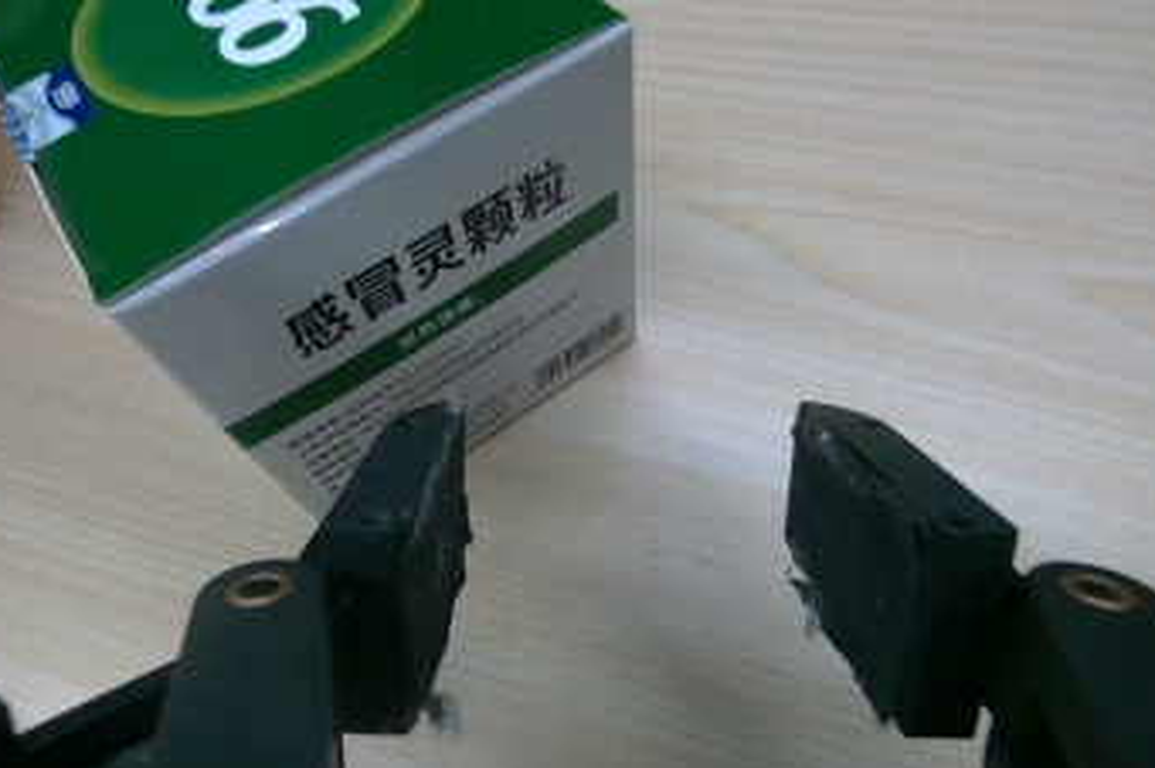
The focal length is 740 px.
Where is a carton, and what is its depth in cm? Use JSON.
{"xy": [304, 188], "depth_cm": 8.7}
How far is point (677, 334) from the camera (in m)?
0.164
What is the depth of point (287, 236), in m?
0.088
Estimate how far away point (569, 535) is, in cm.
14.3
